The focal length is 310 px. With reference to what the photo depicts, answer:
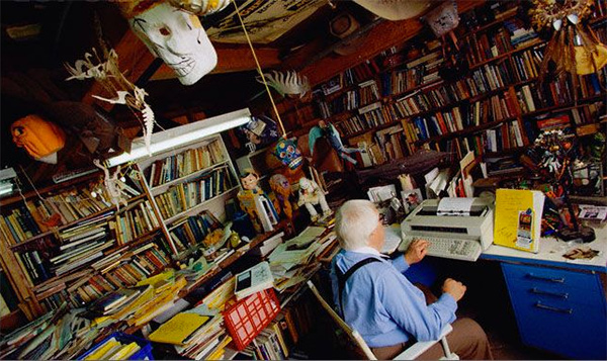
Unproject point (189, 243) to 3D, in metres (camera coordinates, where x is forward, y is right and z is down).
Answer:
(3.78, -1.39, 0.76)

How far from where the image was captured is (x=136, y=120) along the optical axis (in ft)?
11.9

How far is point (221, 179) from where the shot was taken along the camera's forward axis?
163 inches

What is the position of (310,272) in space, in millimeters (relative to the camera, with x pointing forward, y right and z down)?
(2689, 57, 799)

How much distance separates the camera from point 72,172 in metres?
2.99

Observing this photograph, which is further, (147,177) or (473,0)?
(147,177)

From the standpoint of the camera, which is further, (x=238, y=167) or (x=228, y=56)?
(x=238, y=167)

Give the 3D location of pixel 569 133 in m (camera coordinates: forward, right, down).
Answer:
(3.16, 2.70, -0.47)

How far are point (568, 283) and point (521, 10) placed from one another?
2.86m

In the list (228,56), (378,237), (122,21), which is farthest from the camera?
(228,56)

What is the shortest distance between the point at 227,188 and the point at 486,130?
3.38 metres

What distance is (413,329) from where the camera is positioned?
1.62 meters

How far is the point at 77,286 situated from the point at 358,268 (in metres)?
2.73

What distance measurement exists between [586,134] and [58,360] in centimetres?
511

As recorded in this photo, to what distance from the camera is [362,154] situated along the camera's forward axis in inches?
179

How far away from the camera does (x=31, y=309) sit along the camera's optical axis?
270 centimetres

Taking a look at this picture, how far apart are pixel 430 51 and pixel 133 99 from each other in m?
3.50

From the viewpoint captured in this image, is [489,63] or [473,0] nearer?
[473,0]

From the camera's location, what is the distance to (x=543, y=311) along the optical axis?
1989 mm

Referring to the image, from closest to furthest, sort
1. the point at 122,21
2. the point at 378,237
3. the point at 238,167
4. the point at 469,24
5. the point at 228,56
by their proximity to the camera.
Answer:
the point at 122,21
the point at 378,237
the point at 228,56
the point at 469,24
the point at 238,167

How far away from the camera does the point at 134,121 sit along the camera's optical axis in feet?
12.0

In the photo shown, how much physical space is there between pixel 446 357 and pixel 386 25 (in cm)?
286

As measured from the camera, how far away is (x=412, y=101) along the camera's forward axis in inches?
161
